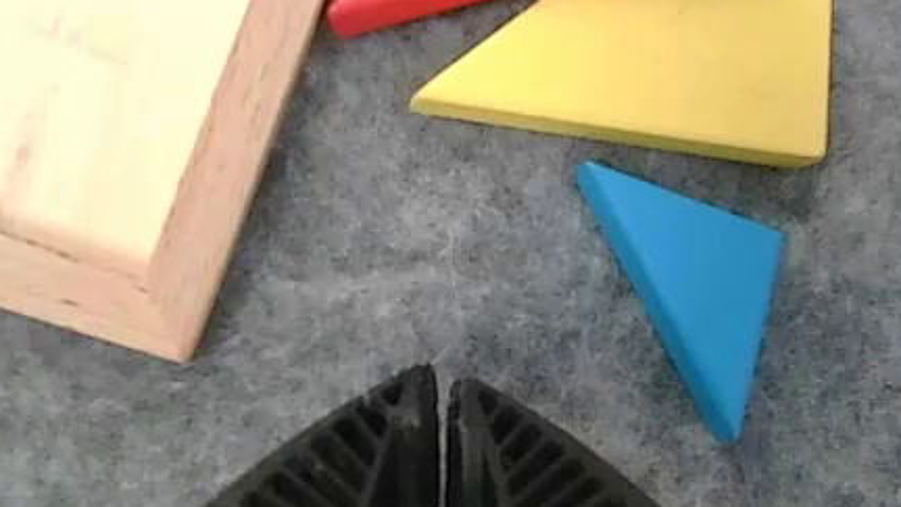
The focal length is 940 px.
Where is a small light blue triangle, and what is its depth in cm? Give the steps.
Pixel: (699, 263)
Endpoints: (647, 309), (782, 235)
Size in the image = sqrt((782 - 647)**2 + (309 - 235)**2) = 154 px
Real size ~ 2.5 cm
Distance = focal length * real size / size in the image = 940 * 2.5 / 154 = 15.3 cm
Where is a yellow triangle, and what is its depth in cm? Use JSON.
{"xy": [695, 49], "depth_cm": 15.2}
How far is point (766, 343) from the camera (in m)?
0.157
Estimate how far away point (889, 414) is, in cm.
16.1
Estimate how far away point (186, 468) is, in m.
0.132
